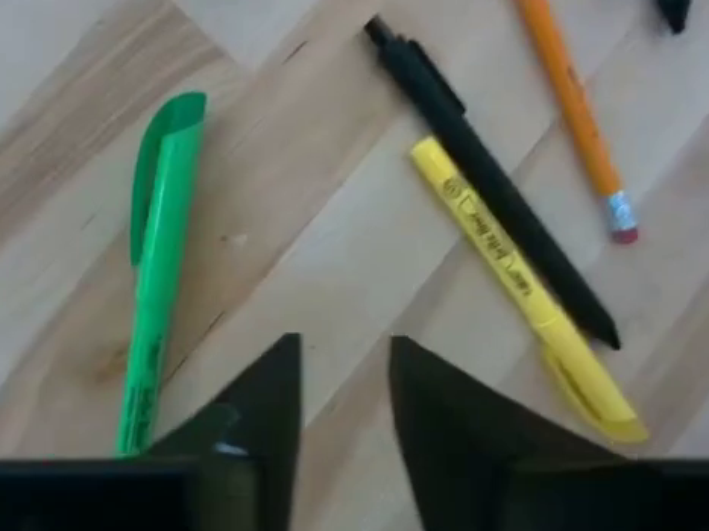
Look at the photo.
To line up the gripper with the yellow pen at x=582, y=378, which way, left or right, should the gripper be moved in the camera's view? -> right
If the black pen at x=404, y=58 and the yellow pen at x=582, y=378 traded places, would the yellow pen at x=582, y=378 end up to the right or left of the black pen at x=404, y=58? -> left
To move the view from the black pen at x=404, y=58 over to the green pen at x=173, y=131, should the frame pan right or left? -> left
